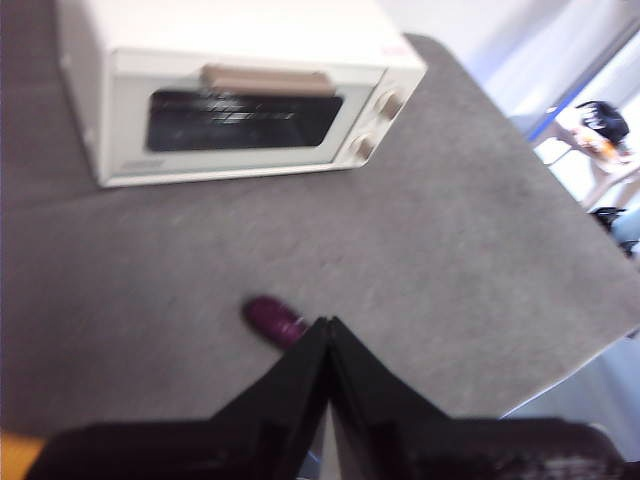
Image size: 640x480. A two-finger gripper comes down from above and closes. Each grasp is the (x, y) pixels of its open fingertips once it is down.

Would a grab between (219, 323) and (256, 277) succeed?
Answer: No

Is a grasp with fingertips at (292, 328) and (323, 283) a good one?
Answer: No

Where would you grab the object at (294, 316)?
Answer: [[252, 352], [292, 303]]

